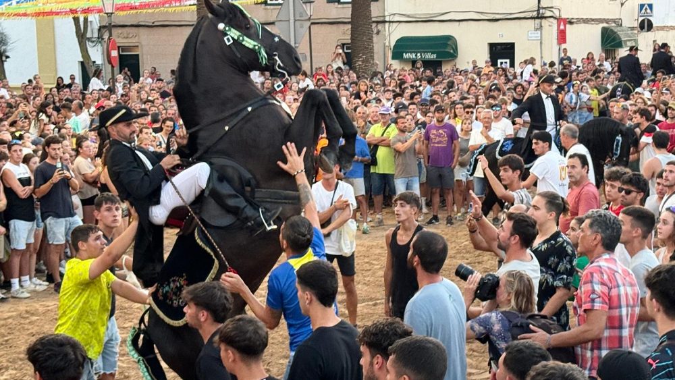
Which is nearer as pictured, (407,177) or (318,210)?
(318,210)

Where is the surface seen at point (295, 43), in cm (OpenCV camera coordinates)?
(-51, -179, 1117)

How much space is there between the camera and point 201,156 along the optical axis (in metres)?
6.83

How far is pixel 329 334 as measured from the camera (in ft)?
16.9

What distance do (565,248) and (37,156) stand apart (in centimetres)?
851

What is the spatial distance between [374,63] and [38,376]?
88.9 feet

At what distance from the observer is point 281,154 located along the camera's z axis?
6.81 m

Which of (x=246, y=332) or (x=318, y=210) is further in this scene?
(x=318, y=210)

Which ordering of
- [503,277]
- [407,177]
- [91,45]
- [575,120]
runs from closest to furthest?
[503,277]
[407,177]
[575,120]
[91,45]

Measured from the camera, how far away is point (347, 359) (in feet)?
16.8

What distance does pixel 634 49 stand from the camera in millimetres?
27172

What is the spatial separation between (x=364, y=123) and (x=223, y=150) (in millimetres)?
10098

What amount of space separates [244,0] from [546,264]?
18.7 metres

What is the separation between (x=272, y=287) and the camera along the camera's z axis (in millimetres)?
6113

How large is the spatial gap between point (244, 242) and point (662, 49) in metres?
26.0

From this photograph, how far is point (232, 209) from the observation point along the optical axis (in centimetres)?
657

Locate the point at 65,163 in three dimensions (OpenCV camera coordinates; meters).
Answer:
(-3.79, -0.38, 12.77)

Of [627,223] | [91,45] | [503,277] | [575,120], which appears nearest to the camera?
[503,277]

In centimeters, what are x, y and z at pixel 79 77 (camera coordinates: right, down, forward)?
(-1224, -531, 4334)

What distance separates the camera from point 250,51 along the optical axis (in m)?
7.02

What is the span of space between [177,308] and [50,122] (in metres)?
11.9

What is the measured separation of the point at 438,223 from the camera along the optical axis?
53.1 ft

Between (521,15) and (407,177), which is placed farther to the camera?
(521,15)
